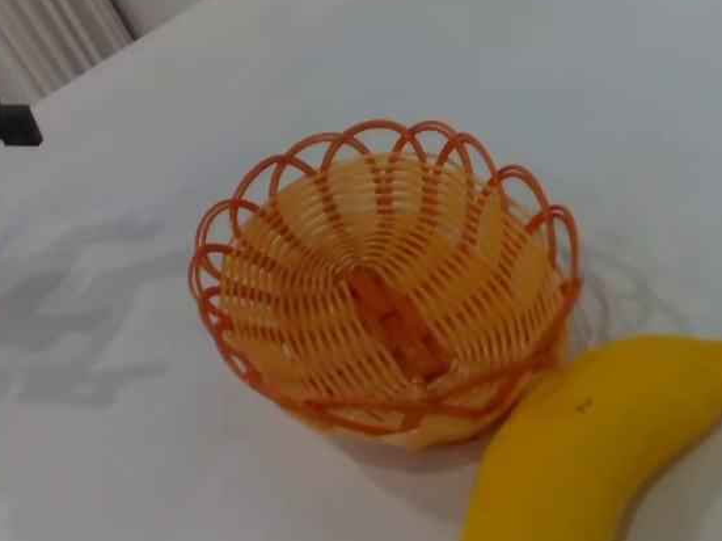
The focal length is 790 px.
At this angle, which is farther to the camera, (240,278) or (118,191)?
(118,191)

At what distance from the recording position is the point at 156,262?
41.1cm

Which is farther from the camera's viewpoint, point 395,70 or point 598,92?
point 395,70

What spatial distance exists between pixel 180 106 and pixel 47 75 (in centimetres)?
159.0

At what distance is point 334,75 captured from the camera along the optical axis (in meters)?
0.518

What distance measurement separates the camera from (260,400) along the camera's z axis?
30.2 centimetres

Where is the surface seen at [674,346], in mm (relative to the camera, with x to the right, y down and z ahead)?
(89, 22, 227)

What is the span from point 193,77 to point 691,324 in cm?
45.7

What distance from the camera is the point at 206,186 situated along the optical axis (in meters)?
0.459

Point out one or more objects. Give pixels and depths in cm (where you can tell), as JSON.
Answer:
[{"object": "basket", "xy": [219, 318]}, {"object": "banana", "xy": [578, 461], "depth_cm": 20.5}]

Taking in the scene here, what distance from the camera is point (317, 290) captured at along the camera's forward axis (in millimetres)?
324

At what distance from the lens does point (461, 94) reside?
17.09 inches

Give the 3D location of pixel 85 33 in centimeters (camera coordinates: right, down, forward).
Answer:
(-70.1, -60.4, 203.7)

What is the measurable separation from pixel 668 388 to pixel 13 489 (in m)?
0.246

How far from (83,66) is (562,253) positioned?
77.59 inches

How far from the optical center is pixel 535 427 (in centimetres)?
21.5

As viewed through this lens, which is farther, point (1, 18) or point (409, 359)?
point (1, 18)

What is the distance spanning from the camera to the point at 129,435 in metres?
0.313
